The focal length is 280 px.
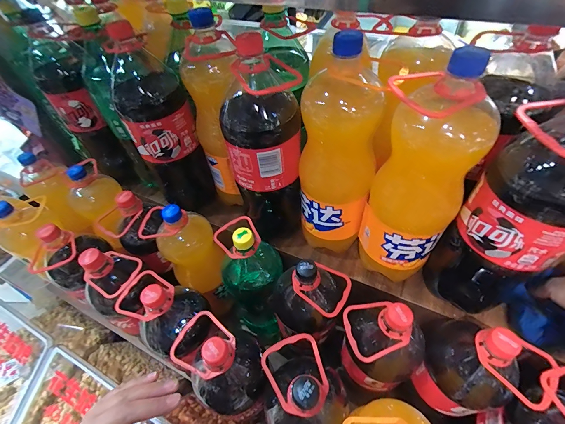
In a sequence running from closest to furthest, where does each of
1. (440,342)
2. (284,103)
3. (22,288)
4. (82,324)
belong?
(284,103) < (440,342) < (82,324) < (22,288)

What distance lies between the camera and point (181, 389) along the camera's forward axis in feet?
2.21

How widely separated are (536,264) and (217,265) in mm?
460

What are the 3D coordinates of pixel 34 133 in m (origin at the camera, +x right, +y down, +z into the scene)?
(-0.579, -0.182, 0.665)

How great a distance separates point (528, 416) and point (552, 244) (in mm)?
223

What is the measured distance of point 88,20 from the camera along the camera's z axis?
0.42m

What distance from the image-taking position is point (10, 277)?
1.12 metres

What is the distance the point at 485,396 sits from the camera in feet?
1.14

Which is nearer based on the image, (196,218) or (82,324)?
(196,218)

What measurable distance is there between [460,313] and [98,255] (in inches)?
21.57

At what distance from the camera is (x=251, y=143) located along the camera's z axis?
1.196ft

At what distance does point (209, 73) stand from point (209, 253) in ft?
0.97

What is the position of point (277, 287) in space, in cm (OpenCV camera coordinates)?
(-0.7, 11.8, 44.5)

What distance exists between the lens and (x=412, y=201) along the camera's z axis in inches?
13.24

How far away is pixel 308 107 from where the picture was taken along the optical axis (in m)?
0.32

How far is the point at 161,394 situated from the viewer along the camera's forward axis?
292mm

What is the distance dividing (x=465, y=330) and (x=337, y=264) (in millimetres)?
198

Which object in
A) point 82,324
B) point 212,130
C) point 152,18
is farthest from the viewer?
point 82,324

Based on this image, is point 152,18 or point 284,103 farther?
point 152,18

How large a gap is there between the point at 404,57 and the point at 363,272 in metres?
0.32

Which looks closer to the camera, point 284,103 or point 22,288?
point 284,103

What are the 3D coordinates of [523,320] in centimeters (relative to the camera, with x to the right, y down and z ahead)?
(34.1, 15.3, 40.2)

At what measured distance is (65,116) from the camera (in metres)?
0.53
